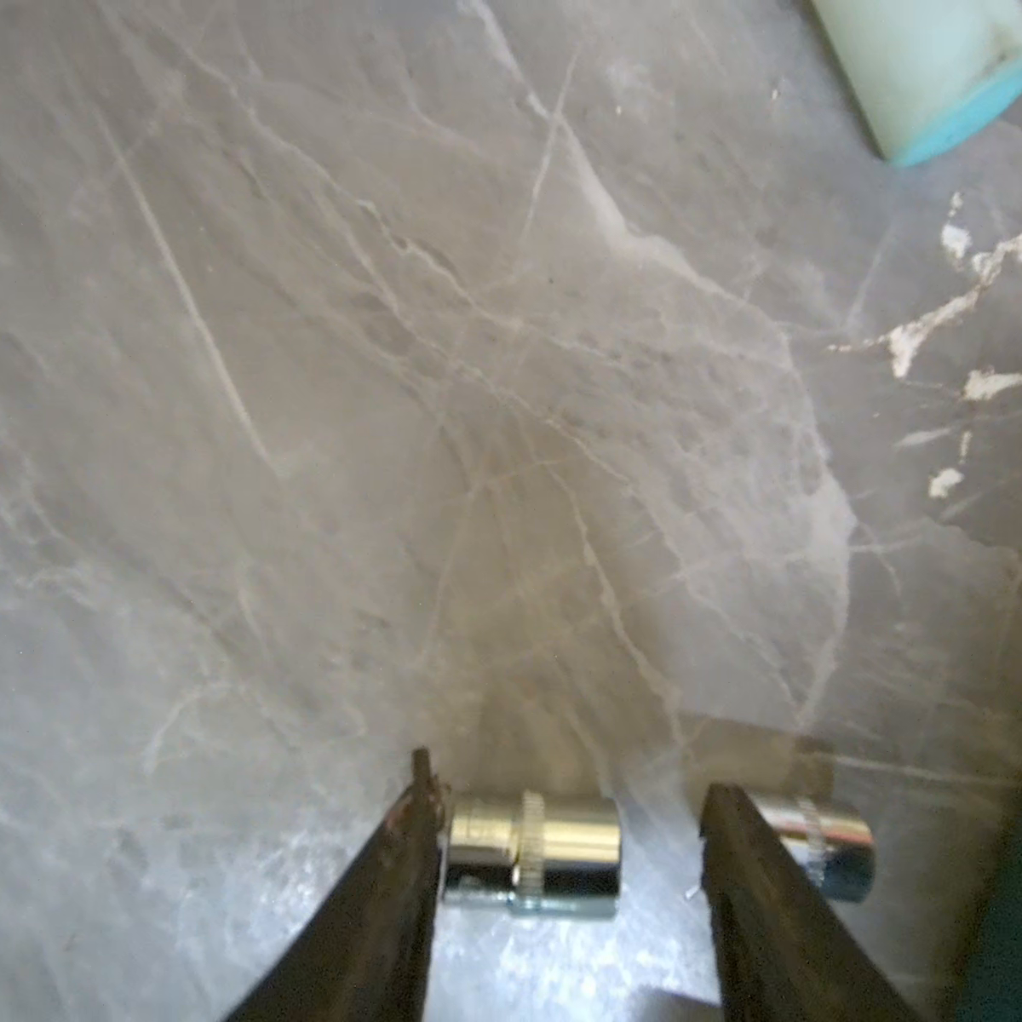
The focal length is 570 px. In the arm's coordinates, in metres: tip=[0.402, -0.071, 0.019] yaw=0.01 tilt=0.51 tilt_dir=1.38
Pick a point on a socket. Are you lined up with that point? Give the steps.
Socket: at (534, 852)
Going straight down, the gripper lands at: (559, 797)
Error right in the image ≈ -0.005 m
Error up in the image ≈ -0.007 m
Image right, in the arm's axes = (cos(yaw), sin(yaw)) = (cos(0.01), sin(0.01)) = (1.000, 0.010)
Image up, in the arm's axes = (-sin(yaw), cos(yaw)) = (-0.010, 1.000)
Move = error right × image right + error up × image up = -0.005 × (1.000, 0.010) + (-0.007) × (-0.010, 1.000) = (-0.005, -0.007) m
Goal = tip + move = (0.402, -0.071) + (-0.005, -0.007) = (0.397, -0.078) m
Length of the move = √((-0.005)² + (-0.007)²) = 0.009 m
Lined up (within 0.02 m)? 0.009 < 0.02, so yes
